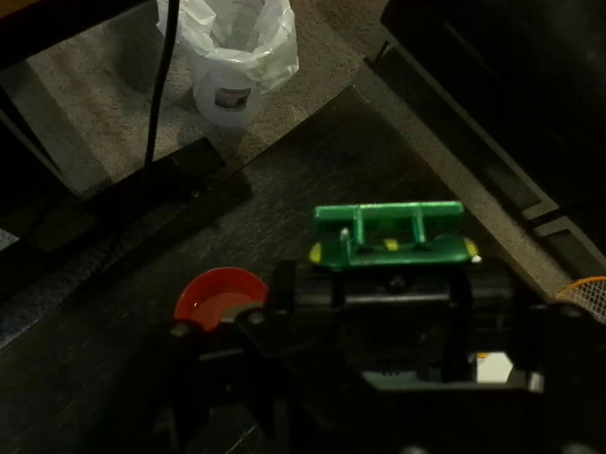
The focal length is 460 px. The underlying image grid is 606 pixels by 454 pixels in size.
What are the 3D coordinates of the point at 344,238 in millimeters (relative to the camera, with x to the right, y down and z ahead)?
(13, 4, 148)

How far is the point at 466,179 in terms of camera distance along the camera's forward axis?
3.886ft

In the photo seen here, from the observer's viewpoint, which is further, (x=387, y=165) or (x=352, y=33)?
(x=352, y=33)

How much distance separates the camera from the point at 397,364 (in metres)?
0.15

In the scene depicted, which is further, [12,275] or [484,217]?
[484,217]

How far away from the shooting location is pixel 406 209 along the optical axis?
150mm

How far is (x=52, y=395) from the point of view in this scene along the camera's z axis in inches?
21.36

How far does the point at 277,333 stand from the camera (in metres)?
0.11

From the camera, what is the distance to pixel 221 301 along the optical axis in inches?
23.51

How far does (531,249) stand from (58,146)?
1152 millimetres

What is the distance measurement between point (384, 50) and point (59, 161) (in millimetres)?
796

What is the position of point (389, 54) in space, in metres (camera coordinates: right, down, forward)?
(0.211, -0.422, 1.134)

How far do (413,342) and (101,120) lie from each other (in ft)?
3.50

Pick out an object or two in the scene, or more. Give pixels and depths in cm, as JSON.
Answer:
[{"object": "toy car", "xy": [395, 236], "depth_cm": 15.2}]

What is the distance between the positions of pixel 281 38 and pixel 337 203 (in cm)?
33.3

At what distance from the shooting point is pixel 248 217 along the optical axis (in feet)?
2.06

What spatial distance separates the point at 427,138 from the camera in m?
1.19

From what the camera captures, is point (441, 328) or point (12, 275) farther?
point (12, 275)
